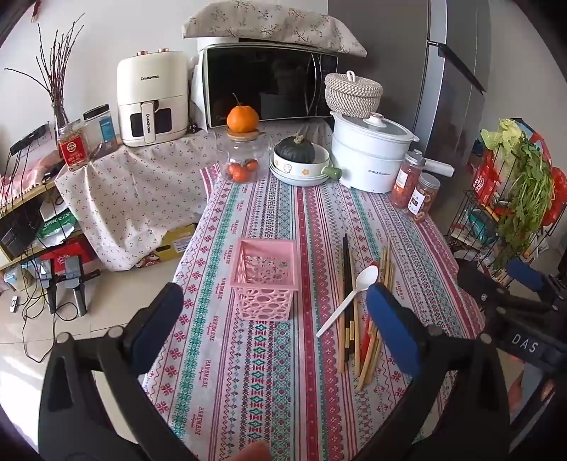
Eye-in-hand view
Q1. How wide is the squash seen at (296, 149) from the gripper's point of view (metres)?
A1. Close to 0.101 m.

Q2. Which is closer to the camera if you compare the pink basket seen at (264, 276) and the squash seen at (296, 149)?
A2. Should be the pink basket.

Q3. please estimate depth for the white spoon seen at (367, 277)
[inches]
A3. About 13.4 in.

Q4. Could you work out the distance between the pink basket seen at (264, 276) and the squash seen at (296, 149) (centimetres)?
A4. Around 32.8 cm, point to point.

